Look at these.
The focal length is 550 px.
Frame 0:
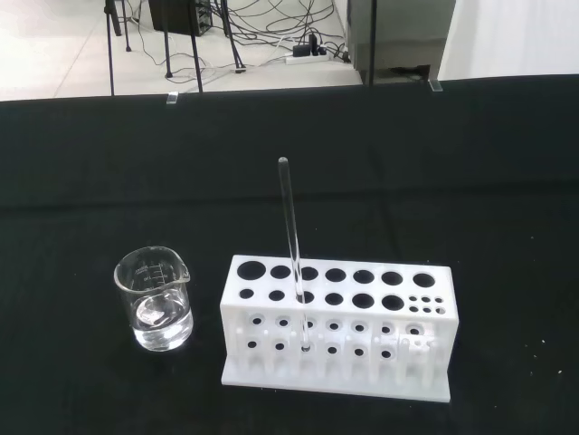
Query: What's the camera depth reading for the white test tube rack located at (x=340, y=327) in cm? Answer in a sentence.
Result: It's roughly 53.5cm from the lens.
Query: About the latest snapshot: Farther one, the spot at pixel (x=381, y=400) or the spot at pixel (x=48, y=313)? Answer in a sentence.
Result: The spot at pixel (x=48, y=313) is deeper.
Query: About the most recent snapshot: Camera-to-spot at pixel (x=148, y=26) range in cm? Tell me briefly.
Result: Roughly 316.3cm from the viewpoint.
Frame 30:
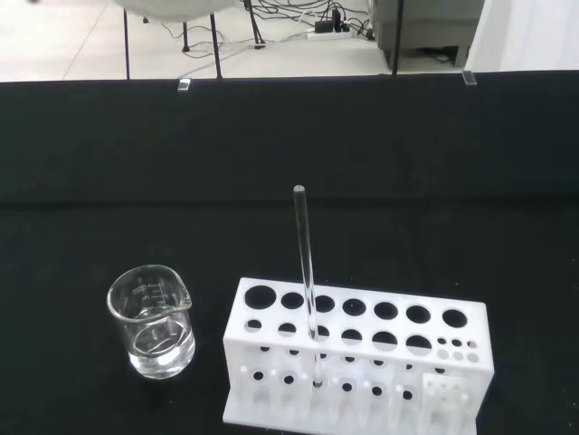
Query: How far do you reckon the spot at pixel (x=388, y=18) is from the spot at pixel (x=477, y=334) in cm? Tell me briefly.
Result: Around 204.7cm, point to point.
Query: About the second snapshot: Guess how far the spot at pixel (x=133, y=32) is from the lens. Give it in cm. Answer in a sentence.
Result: The spot at pixel (x=133, y=32) sits about 276.4cm away.
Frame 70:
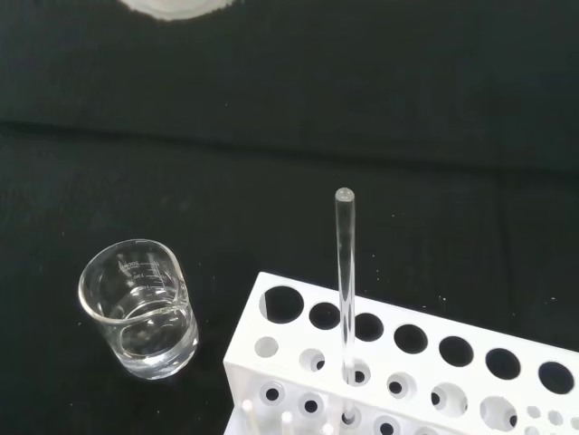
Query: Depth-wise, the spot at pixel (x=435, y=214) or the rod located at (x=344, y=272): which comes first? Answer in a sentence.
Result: The closer one is the rod located at (x=344, y=272).
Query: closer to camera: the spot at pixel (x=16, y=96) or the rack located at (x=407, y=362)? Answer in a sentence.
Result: The rack located at (x=407, y=362) is in front.
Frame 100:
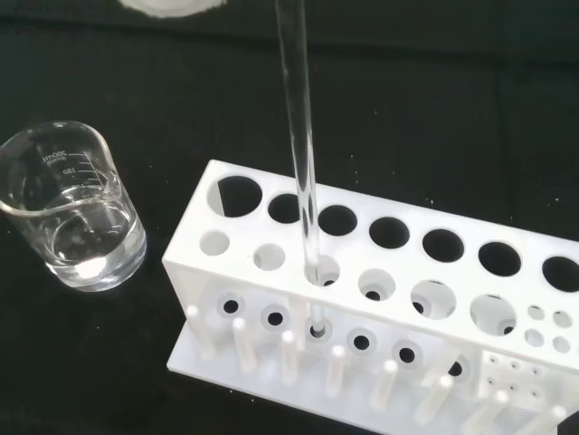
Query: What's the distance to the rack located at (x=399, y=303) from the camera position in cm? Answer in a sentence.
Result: The rack located at (x=399, y=303) sits about 26.9cm away.
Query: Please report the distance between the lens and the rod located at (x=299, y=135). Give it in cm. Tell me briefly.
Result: Approximately 19.8cm.
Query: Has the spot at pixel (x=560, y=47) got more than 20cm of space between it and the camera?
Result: Yes
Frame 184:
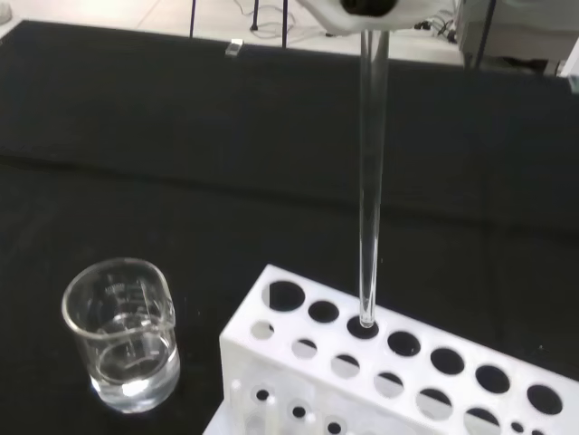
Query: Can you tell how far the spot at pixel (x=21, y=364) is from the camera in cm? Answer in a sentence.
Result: The spot at pixel (x=21, y=364) sits about 43.7cm away.
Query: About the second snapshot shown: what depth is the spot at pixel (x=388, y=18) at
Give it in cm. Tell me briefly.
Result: 228.8cm.
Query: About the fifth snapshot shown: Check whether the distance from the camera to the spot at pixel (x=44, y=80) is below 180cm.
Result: Yes
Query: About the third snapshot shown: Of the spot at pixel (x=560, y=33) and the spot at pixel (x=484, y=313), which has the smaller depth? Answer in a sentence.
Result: The spot at pixel (x=484, y=313) is closer.
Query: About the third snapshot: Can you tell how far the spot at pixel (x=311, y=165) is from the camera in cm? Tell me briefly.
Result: Looks like 57.2cm.
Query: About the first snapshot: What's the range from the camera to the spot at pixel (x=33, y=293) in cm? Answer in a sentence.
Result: It's 67.3cm away.
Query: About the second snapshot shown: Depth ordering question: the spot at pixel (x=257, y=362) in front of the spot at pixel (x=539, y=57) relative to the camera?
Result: Yes
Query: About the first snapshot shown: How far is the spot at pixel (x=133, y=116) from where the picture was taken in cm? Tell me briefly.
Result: Roughly 99.2cm from the viewpoint.
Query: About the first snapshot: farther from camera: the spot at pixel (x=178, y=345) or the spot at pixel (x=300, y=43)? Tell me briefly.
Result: The spot at pixel (x=300, y=43).
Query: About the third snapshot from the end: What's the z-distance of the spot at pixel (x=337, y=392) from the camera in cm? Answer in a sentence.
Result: The camera is 33.2cm from the spot at pixel (x=337, y=392).
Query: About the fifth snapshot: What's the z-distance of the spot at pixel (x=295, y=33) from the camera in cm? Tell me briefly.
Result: About 251.5cm from the camera.
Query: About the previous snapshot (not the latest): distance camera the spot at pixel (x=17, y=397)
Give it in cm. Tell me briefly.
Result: Estimated at 33.5cm.
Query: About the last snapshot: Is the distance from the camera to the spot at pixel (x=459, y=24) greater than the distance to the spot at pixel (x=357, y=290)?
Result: Yes
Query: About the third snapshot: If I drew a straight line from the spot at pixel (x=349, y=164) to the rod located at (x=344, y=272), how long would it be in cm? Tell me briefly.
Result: Roughly 32.5cm.
